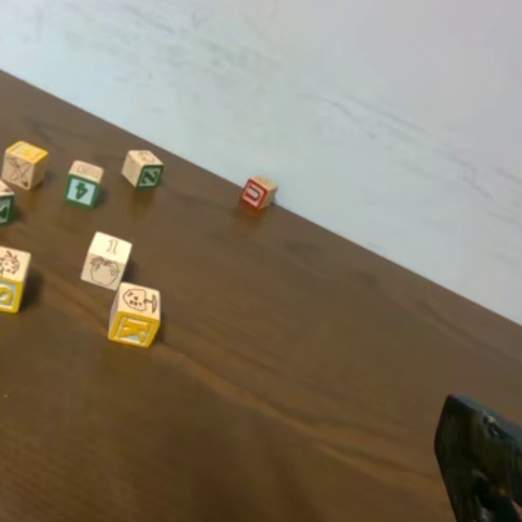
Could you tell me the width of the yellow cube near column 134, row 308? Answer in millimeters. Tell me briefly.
Around 34 millimeters across.

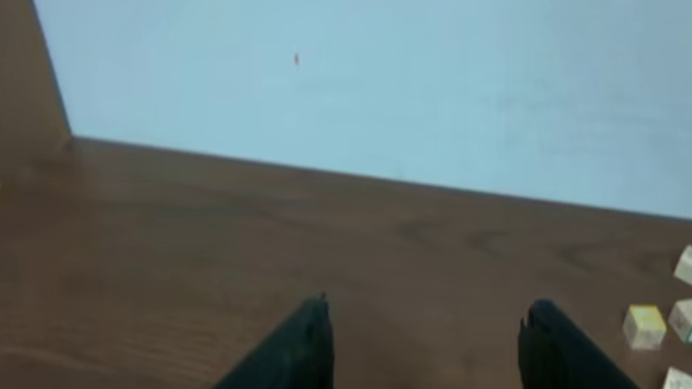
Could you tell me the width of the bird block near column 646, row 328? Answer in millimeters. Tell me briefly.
Around 41 millimeters across.

